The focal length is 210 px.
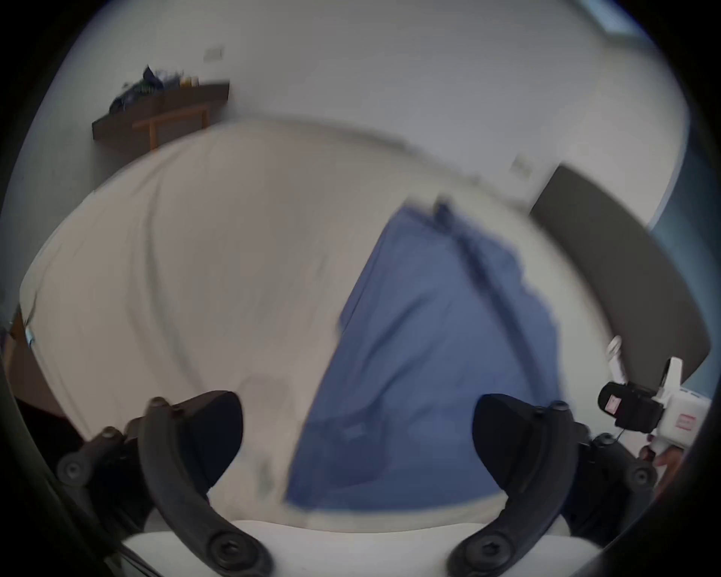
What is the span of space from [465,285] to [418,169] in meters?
0.770

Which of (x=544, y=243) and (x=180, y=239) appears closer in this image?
(x=180, y=239)

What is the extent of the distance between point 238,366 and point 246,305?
69mm

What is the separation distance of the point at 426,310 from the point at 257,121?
132.5 centimetres

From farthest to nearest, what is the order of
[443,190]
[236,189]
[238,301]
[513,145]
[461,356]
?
[513,145]
[443,190]
[236,189]
[461,356]
[238,301]

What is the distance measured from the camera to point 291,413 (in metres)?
0.165

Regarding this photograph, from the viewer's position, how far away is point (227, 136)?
584mm

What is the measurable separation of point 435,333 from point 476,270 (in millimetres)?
212

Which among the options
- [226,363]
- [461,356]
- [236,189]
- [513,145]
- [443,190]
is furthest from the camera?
[513,145]

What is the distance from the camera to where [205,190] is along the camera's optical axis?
0.322 meters

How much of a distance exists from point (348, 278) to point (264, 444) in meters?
0.220

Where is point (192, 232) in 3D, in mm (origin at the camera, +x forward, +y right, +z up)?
(248, -252, 85)

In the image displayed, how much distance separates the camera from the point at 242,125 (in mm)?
748

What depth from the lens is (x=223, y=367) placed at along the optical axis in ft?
0.550

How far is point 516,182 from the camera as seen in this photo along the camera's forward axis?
1.118 meters

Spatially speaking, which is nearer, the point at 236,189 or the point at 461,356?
the point at 461,356

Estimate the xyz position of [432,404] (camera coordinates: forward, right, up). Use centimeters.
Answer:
(20.8, 8.0, -12.7)

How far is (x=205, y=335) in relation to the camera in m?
0.177

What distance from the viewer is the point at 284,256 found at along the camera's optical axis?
27.8 centimetres

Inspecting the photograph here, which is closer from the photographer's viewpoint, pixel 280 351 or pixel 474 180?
pixel 280 351

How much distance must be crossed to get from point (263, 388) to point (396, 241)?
0.310 metres

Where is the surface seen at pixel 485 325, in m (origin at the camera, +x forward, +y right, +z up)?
(0.314, 0.207, -0.059)

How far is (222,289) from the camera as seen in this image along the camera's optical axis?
0.215 m
